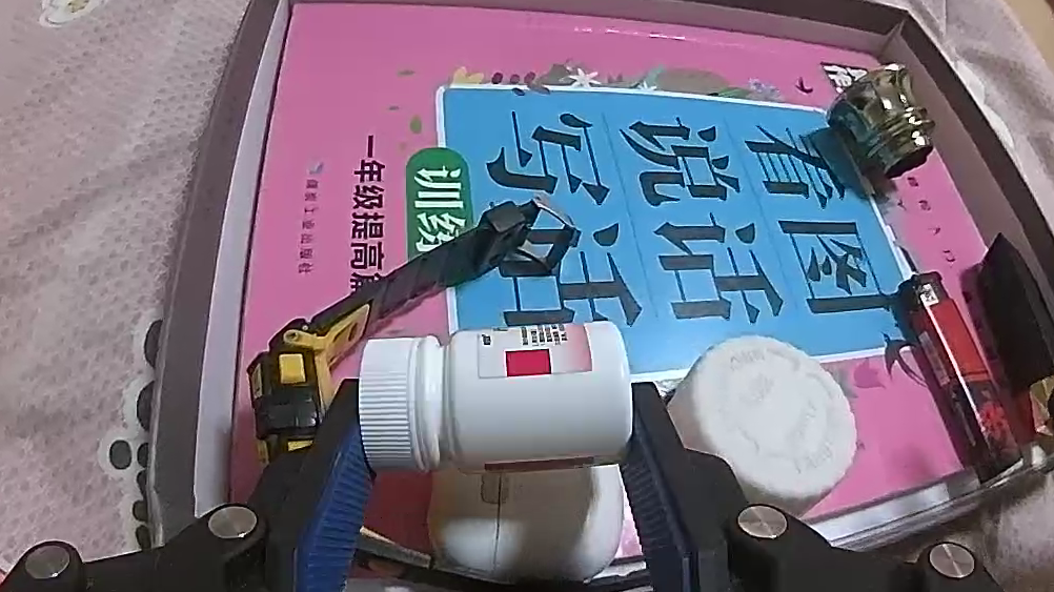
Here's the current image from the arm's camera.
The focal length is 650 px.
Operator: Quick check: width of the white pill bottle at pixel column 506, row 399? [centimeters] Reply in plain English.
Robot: 2.4 cm wide.
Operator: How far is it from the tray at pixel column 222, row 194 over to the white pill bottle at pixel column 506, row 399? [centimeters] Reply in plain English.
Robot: Around 11.0 cm, point to point.
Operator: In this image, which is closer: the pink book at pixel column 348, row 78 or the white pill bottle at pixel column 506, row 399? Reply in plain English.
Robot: The white pill bottle is nearer.
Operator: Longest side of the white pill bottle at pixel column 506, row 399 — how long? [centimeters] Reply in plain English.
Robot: Roughly 4.6 cm.
